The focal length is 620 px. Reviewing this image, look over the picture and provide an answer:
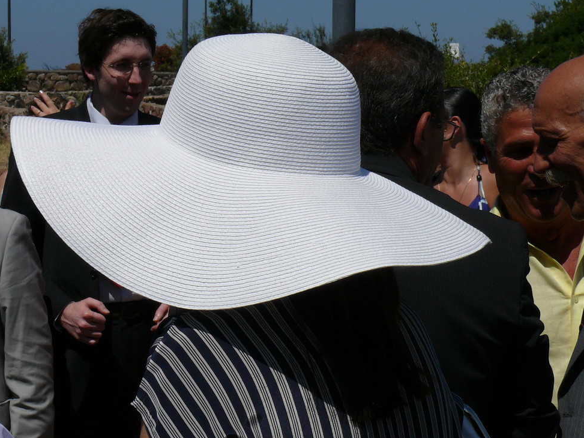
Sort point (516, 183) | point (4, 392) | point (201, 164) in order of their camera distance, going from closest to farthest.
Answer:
point (201, 164) < point (4, 392) < point (516, 183)

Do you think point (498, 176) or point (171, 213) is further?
point (498, 176)

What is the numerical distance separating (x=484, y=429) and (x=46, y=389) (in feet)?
5.35

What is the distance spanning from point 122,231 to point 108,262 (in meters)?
0.07

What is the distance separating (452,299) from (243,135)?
0.80 m

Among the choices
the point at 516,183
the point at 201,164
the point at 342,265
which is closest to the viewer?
the point at 342,265

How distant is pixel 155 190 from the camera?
1183mm

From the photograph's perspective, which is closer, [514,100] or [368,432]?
[368,432]

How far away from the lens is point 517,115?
8.31 ft

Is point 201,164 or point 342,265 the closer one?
point 342,265

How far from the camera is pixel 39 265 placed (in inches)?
91.0

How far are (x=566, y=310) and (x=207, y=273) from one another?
1.75 meters

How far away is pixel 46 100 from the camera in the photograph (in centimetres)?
396

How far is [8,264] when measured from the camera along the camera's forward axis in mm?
2145

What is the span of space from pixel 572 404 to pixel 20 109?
16.2 m

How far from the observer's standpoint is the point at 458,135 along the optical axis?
15.0 feet

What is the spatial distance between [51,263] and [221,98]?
1965 mm

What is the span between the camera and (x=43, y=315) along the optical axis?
2.28m

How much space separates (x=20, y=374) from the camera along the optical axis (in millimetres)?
2185

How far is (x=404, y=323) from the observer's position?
1.25 metres

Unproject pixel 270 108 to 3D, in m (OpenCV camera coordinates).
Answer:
(-0.04, -0.21, 1.17)

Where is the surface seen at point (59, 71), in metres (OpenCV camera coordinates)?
(-7.36, -4.66, 19.39)

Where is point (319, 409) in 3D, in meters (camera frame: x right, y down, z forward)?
(0.05, 0.32, 1.05)
